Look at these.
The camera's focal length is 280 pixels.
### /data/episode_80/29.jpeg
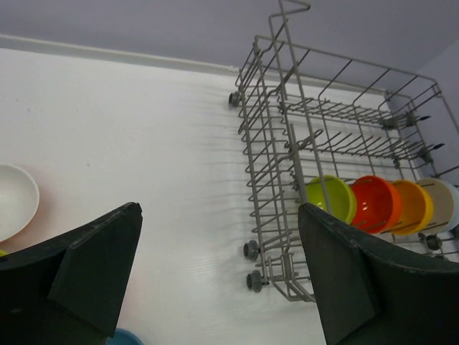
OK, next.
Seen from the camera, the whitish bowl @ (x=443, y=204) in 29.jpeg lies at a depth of 55 cm.
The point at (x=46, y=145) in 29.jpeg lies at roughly 47 cm from the camera.
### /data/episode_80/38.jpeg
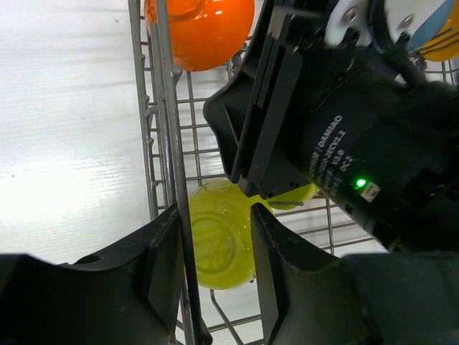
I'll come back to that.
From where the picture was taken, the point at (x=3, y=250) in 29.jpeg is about 39 cm away.
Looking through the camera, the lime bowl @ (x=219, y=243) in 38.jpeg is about 25 cm away.
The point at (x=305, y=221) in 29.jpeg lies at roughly 14 cm from the camera.
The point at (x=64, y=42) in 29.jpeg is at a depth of 57 cm.
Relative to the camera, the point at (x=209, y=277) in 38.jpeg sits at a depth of 25 cm.
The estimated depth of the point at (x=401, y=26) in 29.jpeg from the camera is 66 cm.
